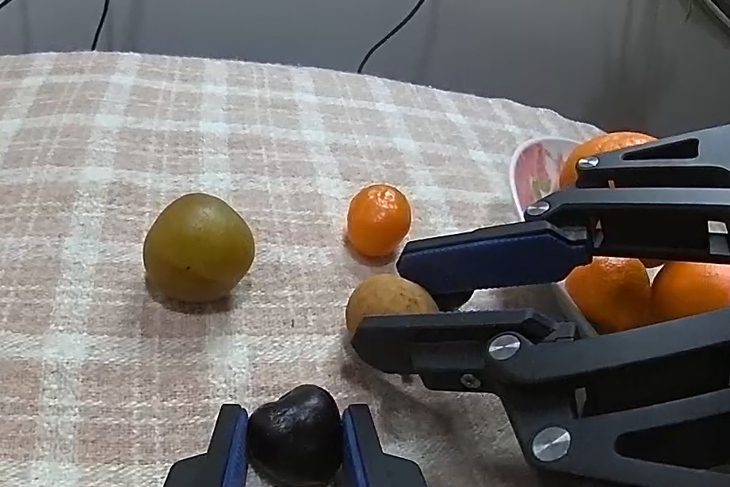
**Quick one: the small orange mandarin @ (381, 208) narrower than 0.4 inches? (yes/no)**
no

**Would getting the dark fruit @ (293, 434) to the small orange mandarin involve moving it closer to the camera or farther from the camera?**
farther

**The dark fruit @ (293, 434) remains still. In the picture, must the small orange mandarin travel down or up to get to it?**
down

